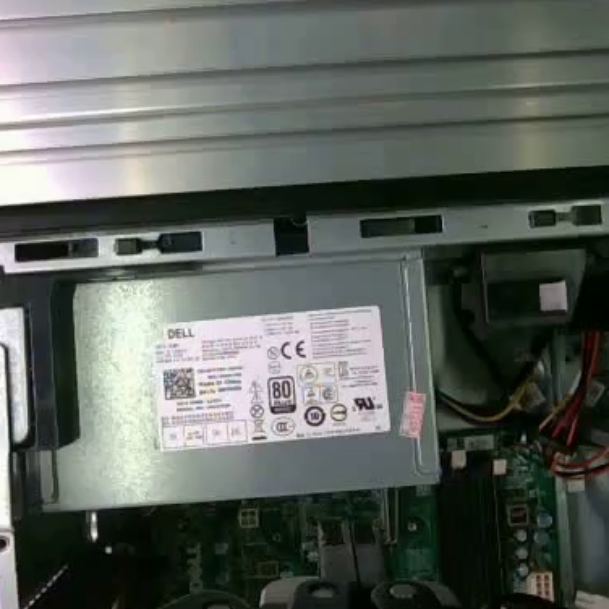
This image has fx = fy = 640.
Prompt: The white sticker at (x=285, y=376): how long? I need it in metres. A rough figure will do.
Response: 0.08 m

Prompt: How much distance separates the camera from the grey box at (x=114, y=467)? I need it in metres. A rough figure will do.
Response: 0.21 m

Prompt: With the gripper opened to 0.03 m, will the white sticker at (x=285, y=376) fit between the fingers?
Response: no

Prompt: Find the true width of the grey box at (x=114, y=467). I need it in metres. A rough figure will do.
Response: 0.08 m

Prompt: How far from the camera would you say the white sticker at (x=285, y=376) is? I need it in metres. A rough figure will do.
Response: 0.22 m

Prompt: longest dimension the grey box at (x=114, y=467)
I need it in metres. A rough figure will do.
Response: 0.12 m

